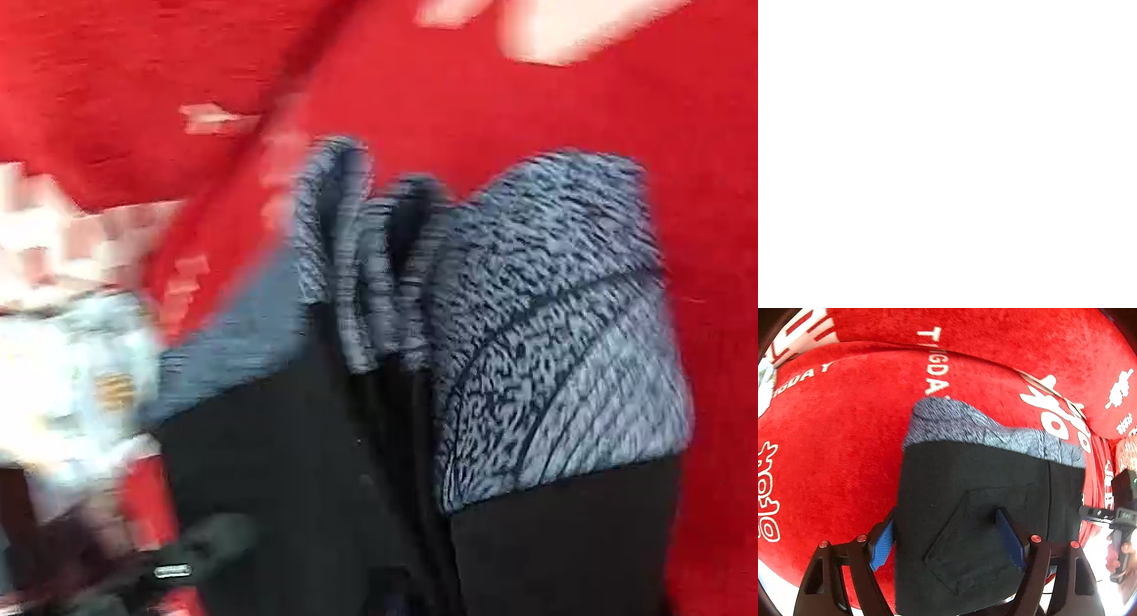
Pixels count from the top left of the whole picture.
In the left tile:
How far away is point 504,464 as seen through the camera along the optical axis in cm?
10.1

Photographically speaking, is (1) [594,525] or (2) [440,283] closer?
(1) [594,525]

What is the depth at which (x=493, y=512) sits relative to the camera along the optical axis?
0.10 meters

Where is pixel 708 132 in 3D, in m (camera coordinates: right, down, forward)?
(0.103, -0.063, 0.172)

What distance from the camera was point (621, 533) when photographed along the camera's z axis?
0.09 metres

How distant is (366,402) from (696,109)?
5.85 inches

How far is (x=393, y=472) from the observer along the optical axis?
0.389 ft

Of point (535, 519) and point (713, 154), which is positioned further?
point (713, 154)

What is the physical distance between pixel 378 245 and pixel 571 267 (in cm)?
4.6

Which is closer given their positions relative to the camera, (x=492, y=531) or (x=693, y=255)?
(x=492, y=531)

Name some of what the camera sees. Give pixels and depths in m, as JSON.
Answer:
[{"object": "speckled grey waistband", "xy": [555, 324], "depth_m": 0.106}]

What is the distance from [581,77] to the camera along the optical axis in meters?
0.22

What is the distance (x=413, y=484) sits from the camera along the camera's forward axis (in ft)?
0.38

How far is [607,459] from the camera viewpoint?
0.10m

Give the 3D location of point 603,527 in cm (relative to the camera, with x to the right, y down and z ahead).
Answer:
(3.8, 3.8, 9.4)

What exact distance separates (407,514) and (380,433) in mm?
17

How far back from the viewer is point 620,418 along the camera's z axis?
0.10 metres

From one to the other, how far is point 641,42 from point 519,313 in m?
0.15
